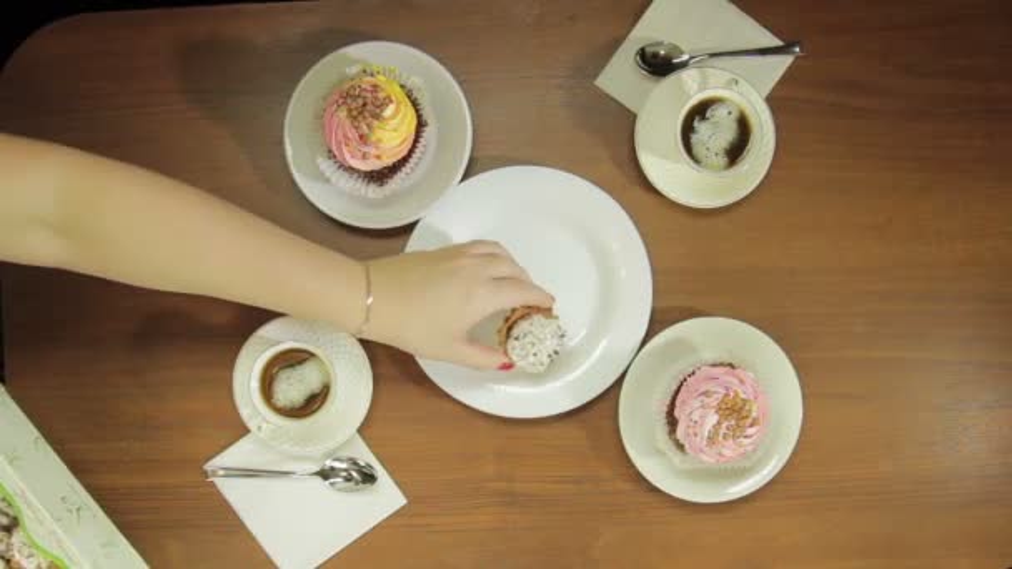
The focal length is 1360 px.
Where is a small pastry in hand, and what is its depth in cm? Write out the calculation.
Location: (531, 338)
Edge pixels: (520, 306), (545, 368)
Apparent size = √((545 - 520)² + (368 - 306)²) = 67 px
Real size ≈ 5.1 cm
Distance = focal length × real size / apparent size = 1360 × 5.1 / 67 = 103.5 cm
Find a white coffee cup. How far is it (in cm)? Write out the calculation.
Location: (748, 117)
Edge pixels: (719, 175), (721, 87)
Apparent size = √((721 - 719)² + (175 - 87)²) = 88 px
Real size ≈ 6.9 cm
Distance = focal length × real size / apparent size = 1360 × 6.9 / 88 = 106.6 cm
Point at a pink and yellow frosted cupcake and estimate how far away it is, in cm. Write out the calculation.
Location: (373, 132)
Edge pixels: (363, 195), (383, 69)
Apparent size = √((383 - 363)² + (195 - 69)²) = 128 px
Real size ≈ 10.0 cm
Distance = focal length × real size / apparent size = 1360 × 10.0 / 128 = 106.2 cm
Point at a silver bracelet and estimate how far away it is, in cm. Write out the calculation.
Location: (368, 301)
Edge pixels: (360, 336), (368, 263)
Apparent size = √((368 - 360)² + (336 - 263)²) = 73 px
Real size ≈ 5.7 cm
Distance = focal length × real size / apparent size = 1360 × 5.7 / 73 = 106.2 cm
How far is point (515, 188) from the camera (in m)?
1.091
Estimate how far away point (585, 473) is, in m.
1.085
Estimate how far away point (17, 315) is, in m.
1.114
